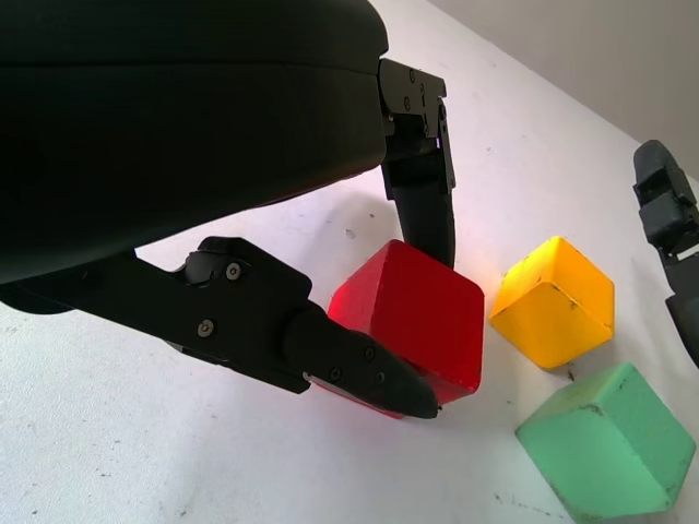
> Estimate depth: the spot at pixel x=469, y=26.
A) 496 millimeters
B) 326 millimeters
A
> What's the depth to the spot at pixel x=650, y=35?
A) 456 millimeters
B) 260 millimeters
A
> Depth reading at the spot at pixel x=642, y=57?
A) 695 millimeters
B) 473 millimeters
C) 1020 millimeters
B
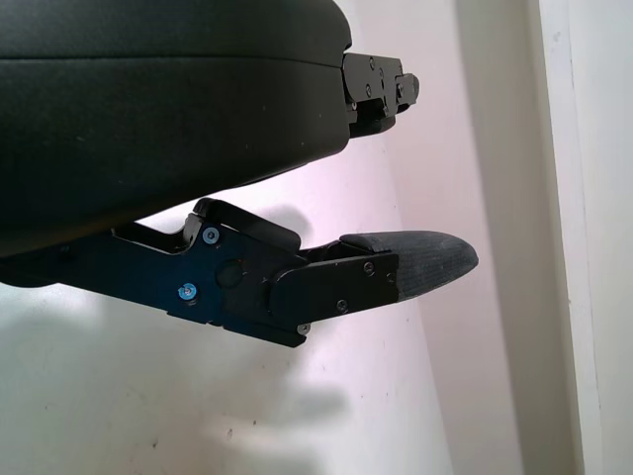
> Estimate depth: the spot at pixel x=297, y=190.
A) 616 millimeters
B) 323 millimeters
B
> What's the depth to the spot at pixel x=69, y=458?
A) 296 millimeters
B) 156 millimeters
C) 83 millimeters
B
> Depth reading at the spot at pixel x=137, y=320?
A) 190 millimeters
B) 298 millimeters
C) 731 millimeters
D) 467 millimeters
A
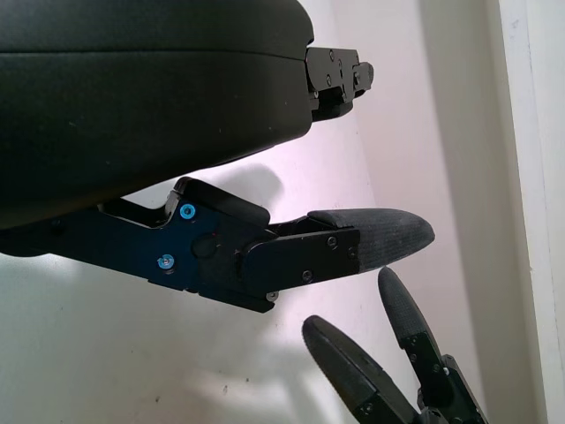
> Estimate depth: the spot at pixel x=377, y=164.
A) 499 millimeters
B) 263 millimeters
A
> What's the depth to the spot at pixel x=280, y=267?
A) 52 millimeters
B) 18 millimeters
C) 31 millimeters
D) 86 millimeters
D
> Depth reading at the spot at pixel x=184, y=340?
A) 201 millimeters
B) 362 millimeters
A
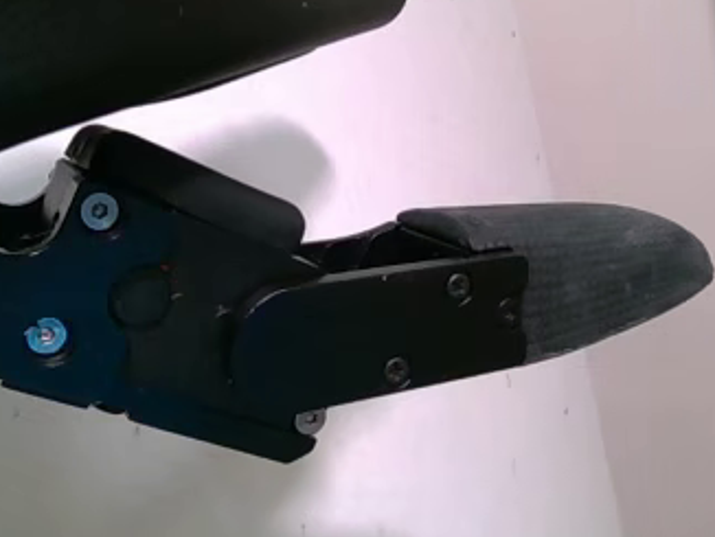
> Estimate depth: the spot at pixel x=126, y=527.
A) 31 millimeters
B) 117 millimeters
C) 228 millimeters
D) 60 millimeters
C
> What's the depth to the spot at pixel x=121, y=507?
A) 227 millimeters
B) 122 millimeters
A
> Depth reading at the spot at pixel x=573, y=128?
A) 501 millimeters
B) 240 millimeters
A
